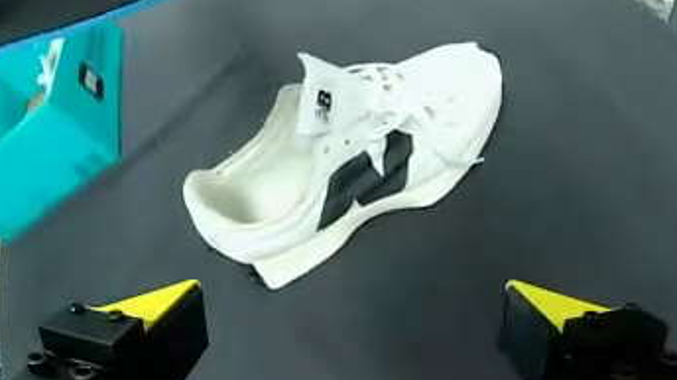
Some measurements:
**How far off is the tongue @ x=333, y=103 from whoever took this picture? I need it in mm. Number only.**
270

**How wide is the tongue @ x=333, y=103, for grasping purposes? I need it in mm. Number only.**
42

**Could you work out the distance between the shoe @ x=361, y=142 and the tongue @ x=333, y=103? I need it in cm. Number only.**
4.0

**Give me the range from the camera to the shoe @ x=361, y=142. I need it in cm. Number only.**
29.4

